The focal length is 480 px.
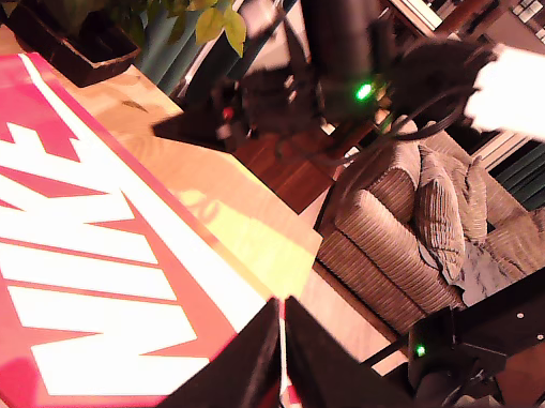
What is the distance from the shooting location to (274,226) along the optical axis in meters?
0.697

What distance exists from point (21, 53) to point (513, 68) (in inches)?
20.89

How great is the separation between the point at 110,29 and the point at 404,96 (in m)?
0.471

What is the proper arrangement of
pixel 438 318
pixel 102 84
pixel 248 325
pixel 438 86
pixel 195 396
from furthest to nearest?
pixel 102 84 → pixel 438 318 → pixel 438 86 → pixel 248 325 → pixel 195 396

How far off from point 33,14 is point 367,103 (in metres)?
0.419

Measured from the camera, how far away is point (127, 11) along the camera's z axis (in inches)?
26.98

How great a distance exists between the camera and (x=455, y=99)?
0.375 metres

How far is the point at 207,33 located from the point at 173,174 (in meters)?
0.230

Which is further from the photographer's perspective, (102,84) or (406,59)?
(102,84)

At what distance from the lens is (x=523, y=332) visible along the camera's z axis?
0.458 meters

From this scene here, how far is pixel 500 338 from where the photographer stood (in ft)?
1.535

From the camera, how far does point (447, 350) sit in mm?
486

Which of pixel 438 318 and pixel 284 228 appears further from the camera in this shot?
pixel 284 228

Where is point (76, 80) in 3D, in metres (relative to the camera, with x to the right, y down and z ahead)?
(-0.243, -0.153, 0.605)

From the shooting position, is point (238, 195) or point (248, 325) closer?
point (248, 325)

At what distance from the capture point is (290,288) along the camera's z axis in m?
0.628

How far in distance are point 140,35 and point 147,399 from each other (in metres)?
0.580

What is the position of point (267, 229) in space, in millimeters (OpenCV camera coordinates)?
(-8, 36, 678)

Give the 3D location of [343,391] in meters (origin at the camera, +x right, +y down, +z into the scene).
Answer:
(0.012, 0.032, 0.083)

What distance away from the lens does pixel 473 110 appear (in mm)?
376

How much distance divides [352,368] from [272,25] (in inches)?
13.83

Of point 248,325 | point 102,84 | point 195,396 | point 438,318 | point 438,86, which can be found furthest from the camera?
point 102,84

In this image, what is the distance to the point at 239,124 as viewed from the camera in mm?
414
